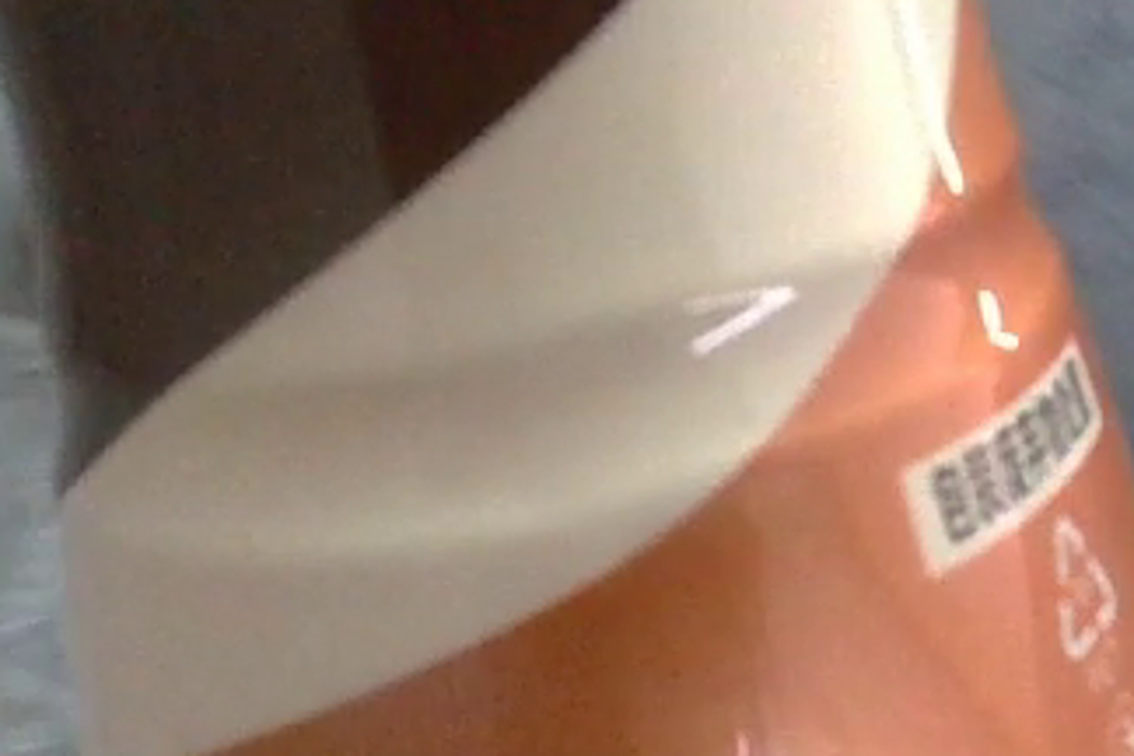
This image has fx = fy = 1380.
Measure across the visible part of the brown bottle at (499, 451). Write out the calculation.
Actual span ≈ 4.6 cm
Edge pixels: (69, 545), (1078, 326)
Apparent span = √((1078 − 69)² + (545 − 326)²) = 1032 px
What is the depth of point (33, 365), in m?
0.51
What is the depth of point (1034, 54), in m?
0.65
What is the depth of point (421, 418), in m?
0.05
